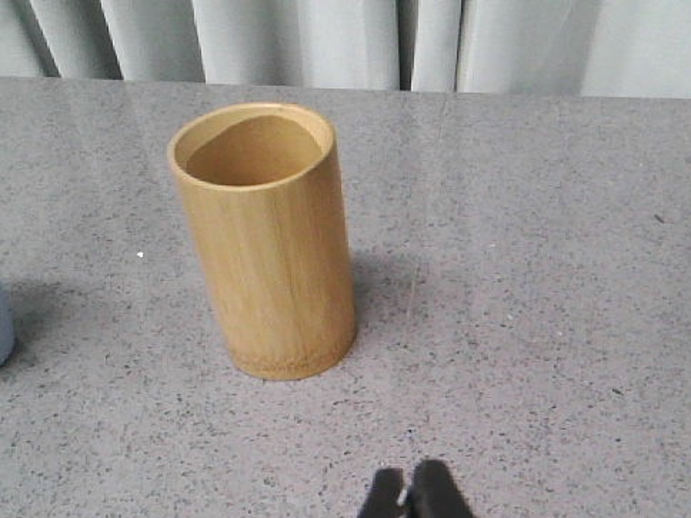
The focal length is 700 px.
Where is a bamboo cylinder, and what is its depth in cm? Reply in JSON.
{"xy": [254, 164], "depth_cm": 37.6}
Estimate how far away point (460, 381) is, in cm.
39.1
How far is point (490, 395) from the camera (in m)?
0.38
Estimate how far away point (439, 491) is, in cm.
10.1
